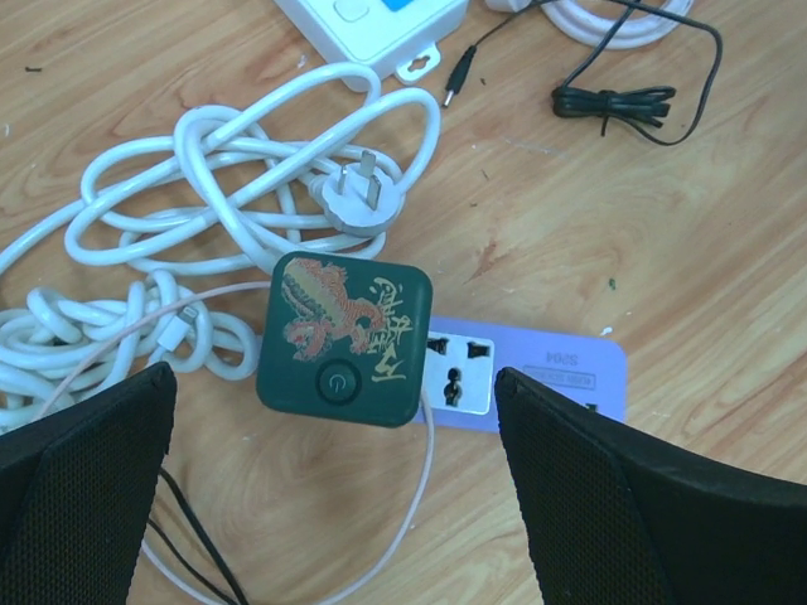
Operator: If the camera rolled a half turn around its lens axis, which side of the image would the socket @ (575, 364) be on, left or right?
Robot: Left.
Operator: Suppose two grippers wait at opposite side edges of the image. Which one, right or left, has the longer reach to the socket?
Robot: Left.
